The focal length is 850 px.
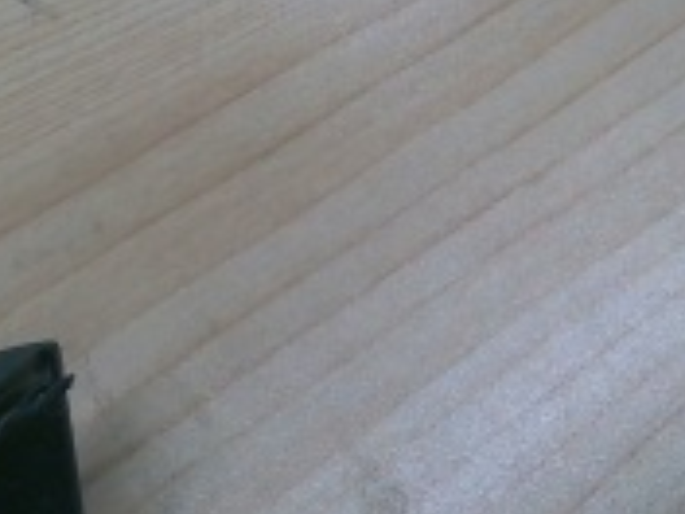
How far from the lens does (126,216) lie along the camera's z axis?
12.2 cm

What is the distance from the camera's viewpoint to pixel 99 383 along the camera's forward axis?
109mm

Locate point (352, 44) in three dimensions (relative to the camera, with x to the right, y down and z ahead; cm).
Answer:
(0.2, -3.3, 13.4)

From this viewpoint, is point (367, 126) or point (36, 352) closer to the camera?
point (36, 352)

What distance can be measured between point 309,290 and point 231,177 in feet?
0.07

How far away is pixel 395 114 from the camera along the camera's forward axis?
127 millimetres

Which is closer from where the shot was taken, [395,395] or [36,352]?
[36,352]

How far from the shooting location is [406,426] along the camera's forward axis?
4.07 inches

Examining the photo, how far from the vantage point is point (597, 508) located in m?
0.10

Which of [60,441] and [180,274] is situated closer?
[60,441]

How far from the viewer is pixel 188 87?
13.2 cm

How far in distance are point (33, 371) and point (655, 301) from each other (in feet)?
0.25

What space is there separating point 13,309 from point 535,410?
2.75 inches

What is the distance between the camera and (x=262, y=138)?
0.415 ft

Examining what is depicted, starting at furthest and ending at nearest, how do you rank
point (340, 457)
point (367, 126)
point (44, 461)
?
point (367, 126)
point (340, 457)
point (44, 461)

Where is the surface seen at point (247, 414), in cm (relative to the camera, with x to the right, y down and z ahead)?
(-1.2, 2.0, 10.6)

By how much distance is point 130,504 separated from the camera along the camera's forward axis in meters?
0.10

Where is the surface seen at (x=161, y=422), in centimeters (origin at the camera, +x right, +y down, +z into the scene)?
(-2.2, 2.1, 10.6)

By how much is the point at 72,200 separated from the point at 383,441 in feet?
0.19

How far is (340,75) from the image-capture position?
0.13m

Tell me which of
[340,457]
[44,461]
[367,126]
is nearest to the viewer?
[44,461]

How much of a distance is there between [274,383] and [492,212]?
38 mm

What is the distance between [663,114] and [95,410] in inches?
3.54
